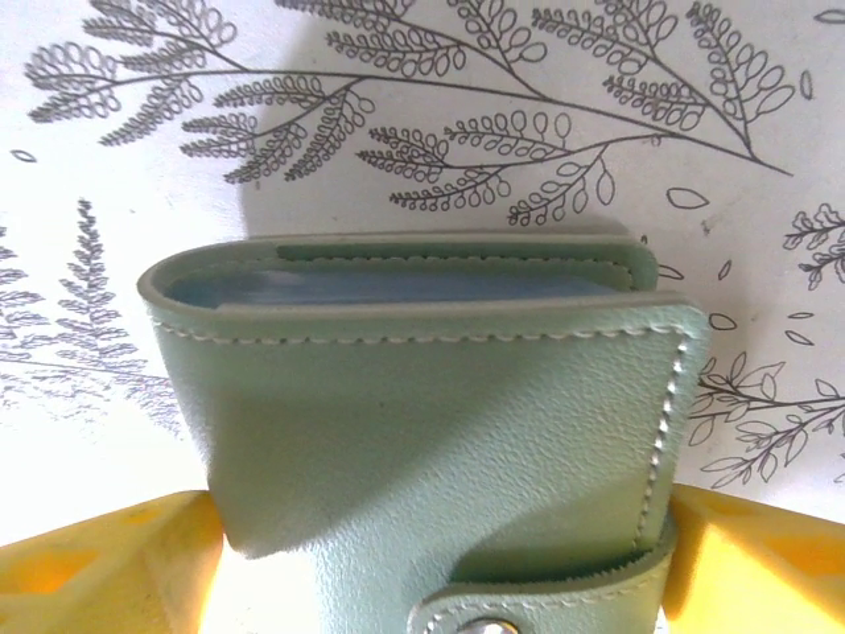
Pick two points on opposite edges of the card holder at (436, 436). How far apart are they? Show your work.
Actual size ~ 6.8 cm
Edges: (195, 437), (684, 429)
Apparent size = sqrt((684 - 195)**2 + (437 - 429)**2) = 489 px
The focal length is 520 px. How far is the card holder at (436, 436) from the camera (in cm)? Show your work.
Distance = focal length * actual size / apparent size = 520 * 6.8 / 489 = 7.2 cm
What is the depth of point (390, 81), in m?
0.072
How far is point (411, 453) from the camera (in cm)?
7.0
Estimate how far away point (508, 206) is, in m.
0.079
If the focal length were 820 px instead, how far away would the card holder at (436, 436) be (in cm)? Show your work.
Distance = focal length * actual size / apparent size = 820 * 6.8 / 489 = 11.4 cm
